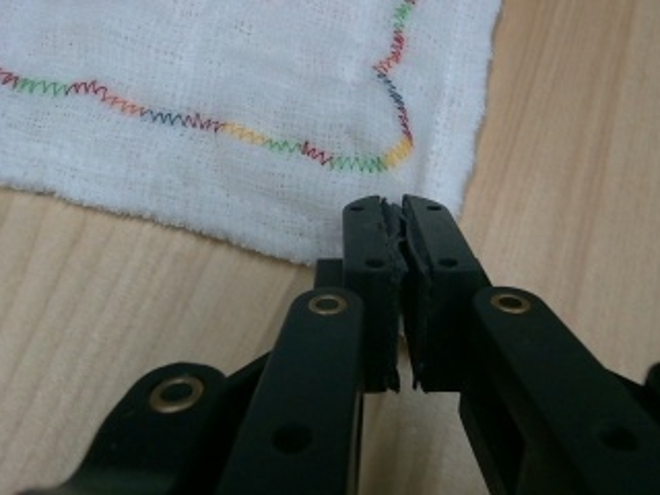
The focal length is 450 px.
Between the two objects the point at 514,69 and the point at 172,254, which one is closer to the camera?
the point at 172,254

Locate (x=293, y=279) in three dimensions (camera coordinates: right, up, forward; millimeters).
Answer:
(-9, -8, 113)

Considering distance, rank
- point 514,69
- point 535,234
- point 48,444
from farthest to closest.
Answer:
point 514,69 > point 535,234 > point 48,444

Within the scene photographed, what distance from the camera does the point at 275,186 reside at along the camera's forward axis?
0.388 ft

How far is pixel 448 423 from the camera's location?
0.10 m

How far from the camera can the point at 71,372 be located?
104 mm

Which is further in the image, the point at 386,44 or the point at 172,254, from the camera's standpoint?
the point at 386,44

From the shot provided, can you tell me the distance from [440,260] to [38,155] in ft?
0.35

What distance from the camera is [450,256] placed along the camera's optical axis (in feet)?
0.27

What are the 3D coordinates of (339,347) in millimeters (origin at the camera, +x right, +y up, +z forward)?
(1, -15, 65)

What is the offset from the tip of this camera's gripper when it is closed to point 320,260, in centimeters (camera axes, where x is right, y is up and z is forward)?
(-1.4, -0.8, -0.7)

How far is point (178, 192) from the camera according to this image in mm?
120

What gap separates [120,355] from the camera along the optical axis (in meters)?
0.10

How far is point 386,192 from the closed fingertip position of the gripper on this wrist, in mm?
9

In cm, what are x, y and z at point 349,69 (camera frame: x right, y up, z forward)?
(0.6, 5.3, 13.3)

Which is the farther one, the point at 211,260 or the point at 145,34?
the point at 145,34

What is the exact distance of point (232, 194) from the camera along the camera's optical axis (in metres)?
0.12

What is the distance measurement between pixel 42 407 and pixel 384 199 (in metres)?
0.09

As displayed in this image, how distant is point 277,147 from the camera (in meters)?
0.12

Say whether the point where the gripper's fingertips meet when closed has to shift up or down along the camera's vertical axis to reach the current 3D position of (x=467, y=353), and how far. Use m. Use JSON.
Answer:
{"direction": "down", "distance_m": 0.024}

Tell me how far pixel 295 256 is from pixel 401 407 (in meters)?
0.04

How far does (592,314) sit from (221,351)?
0.09 m

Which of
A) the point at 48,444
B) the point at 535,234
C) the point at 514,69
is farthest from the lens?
the point at 514,69

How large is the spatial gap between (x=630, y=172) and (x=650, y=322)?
46 mm

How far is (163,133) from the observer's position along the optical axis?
12.6cm

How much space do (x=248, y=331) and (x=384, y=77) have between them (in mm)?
82

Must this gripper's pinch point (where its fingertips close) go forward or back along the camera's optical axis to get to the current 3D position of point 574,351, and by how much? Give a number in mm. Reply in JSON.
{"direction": "back", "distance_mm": 47}
